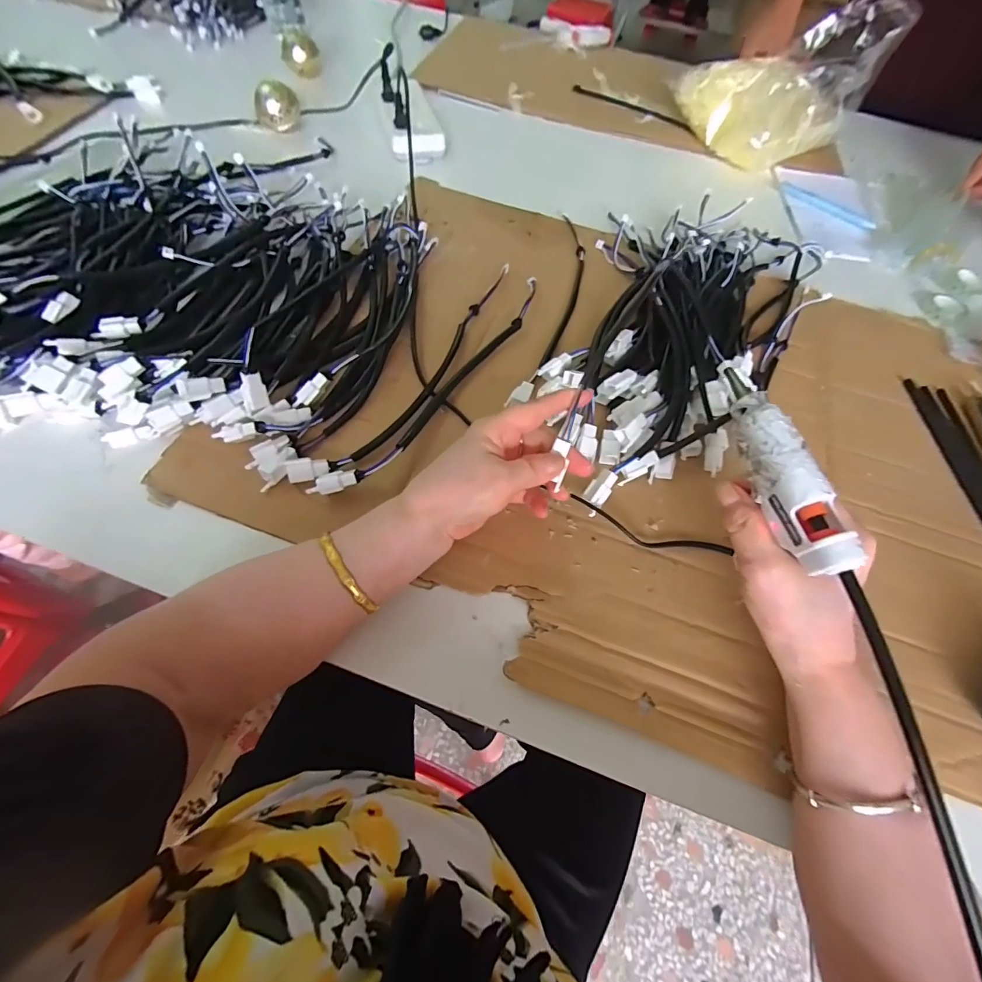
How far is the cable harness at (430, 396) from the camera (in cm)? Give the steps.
Opposite edges: (536, 281), (324, 494)
Physical size: about 27.6 cm
Size in the image = sqrt((536 - 324)^2 + (494 - 281)^2) = 301 px
Focal length: about 440 px
Distance = focal length * physical size / size in the image = 440 * 27.6 / 301 = 40.3 cm
